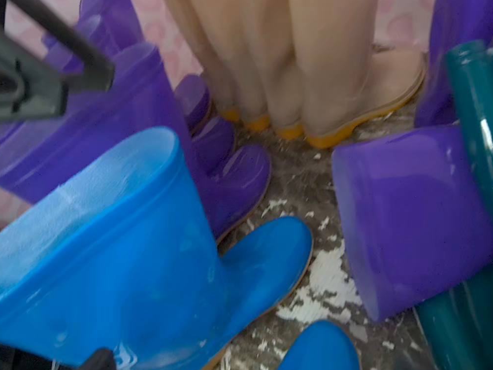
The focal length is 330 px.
### Suppose wrapping paper unrolled sideways across the frame reached the purple rain boot at pixel (52, 146) first and the beige boot at pixel (358, 84) second. Which edge, left or right, did it start at?
[A] right
[B] left
B

### If a cover slid in from the right edge of the image, would the beige boot at pixel (358, 84) be hidden after or before the purple rain boot at pixel (52, 146)?
[A] before
[B] after
A

### A gripper starting at the camera moves straight at a fixed speed. Which of the purple rain boot at pixel (52, 146) or the beige boot at pixel (358, 84) takes more time to reach?
[A] the beige boot
[B] the purple rain boot
A

### If someone viewed this photo upside down, would the beige boot at pixel (358, 84) look higher than the purple rain boot at pixel (52, 146) to them?
[A] yes
[B] no
B

